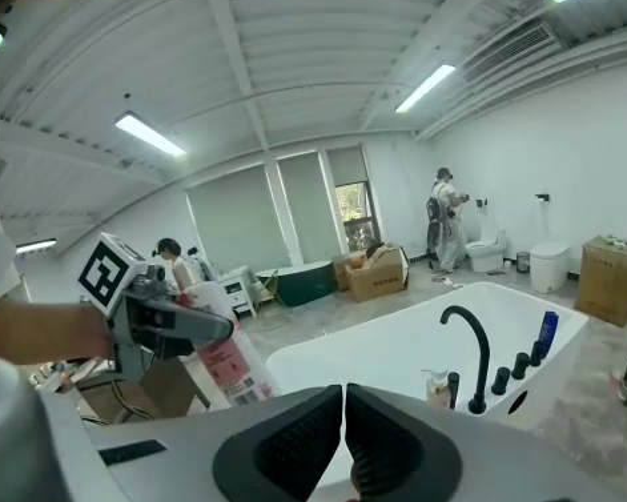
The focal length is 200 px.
Question: Do you think the point at x=210, y=368 or the point at x=397, y=115 is closer to the camera?
Answer: The point at x=210, y=368 is the nearer one.

Question: I'd like to know the distance between the point at x=193, y=410 and the point at x=169, y=380.
Answer: ~0.36 m

Question: Which sits in front relative to the camera, the point at x=306, y=229 or the point at x=169, y=380?
Answer: Closer: the point at x=169, y=380

Question: Estimate how far from the lens the point at x=412, y=253 is.
Answer: Close to 4.10 m.

Question: 7.6 m — is the point at x=270, y=251 closer than that to the camera? Answer yes or no.
Answer: Yes

Question: Could you estimate how far the point at x=193, y=410 is from the camera?
Answer: That's 1.21 m.

